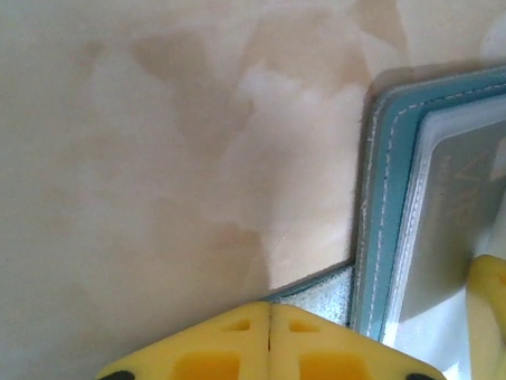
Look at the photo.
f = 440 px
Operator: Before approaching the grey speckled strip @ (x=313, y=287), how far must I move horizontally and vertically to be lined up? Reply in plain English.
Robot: Go 9 millimetres to the right and 6 millimetres up.
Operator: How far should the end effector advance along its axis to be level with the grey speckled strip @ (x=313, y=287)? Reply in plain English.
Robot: 5 millimetres or so.
